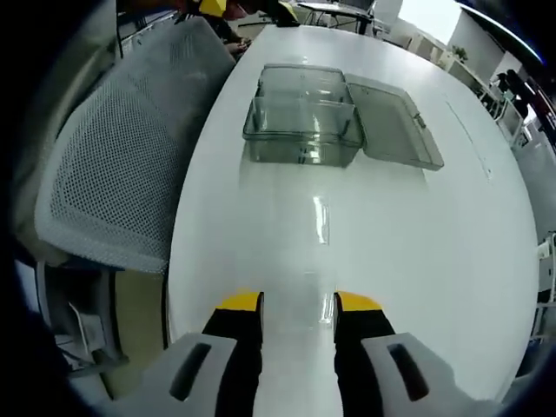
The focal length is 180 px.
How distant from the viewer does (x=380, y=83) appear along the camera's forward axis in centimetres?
22.1

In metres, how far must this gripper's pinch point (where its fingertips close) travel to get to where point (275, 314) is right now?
0.05

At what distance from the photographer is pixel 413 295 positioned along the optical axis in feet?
0.50

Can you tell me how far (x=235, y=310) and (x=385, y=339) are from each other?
2.84 inches

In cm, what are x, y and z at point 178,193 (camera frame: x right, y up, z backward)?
(-14.5, 2.3, -20.0)

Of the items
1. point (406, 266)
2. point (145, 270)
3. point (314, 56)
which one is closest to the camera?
point (145, 270)

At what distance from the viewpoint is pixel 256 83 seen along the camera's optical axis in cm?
25.7

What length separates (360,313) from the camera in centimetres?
7.6

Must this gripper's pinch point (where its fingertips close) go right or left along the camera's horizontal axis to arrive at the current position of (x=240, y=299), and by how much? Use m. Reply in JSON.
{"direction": "left", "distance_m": 0.041}

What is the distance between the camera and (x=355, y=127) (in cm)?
17.6

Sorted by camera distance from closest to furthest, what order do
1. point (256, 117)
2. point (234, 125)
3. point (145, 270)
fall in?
1. point (145, 270)
2. point (256, 117)
3. point (234, 125)

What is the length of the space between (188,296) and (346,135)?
247 mm

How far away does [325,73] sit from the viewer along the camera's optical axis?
8.52 inches

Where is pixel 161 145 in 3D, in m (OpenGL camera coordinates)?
(-0.169, 0.085, -0.179)

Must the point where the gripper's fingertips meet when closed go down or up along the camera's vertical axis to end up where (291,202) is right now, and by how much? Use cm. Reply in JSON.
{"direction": "up", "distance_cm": 6.4}

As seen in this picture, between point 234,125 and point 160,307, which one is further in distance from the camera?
point 234,125

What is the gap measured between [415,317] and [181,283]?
0.830ft

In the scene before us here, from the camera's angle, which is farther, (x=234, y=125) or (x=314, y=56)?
(x=314, y=56)

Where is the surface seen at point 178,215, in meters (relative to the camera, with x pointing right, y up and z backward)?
(-0.124, -0.004, -0.172)

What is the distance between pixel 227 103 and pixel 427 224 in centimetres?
33.0

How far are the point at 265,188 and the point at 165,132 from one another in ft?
0.55

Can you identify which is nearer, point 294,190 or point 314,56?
point 294,190

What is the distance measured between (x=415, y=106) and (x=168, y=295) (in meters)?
0.41

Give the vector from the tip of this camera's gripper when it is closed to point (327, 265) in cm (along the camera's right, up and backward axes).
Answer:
(2.2, 0.5, -3.6)

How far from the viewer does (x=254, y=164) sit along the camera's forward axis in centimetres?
19.7

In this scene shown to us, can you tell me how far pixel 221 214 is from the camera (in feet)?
0.58

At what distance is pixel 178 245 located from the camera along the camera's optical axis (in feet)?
0.53
